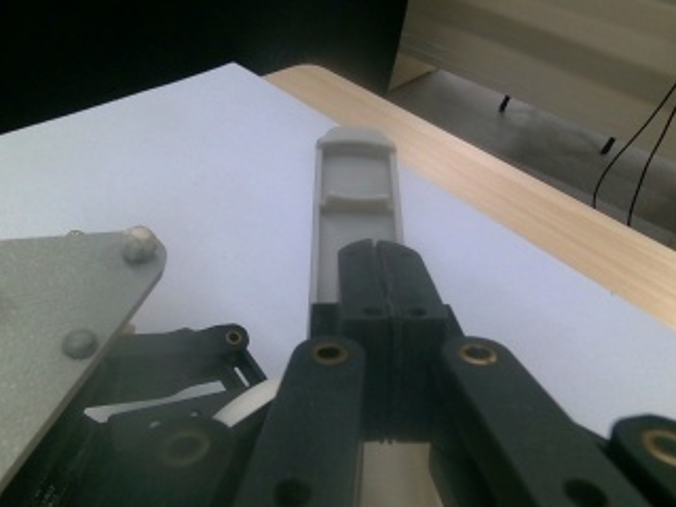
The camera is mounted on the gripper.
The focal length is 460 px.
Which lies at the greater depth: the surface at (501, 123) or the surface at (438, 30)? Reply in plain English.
In terms of distance to the camera, between the surface at (501, 123) and the surface at (438, 30) the larger belongs to the surface at (501, 123).
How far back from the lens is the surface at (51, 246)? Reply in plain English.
Along the camera's viewing axis, the surface at (51, 246) is 7.1 centimeters out.
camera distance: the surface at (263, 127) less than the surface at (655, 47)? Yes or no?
Yes.
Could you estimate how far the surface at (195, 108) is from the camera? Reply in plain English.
Judging by eye, the surface at (195, 108) is 39.8 centimeters from the camera.
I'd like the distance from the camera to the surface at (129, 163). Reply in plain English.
In this image, the depth of the surface at (129, 163) is roughly 33.8 centimeters.
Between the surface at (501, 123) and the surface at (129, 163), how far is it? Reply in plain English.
The 3D distance between the surface at (129, 163) and the surface at (501, 123) comes to 172.1 centimeters.
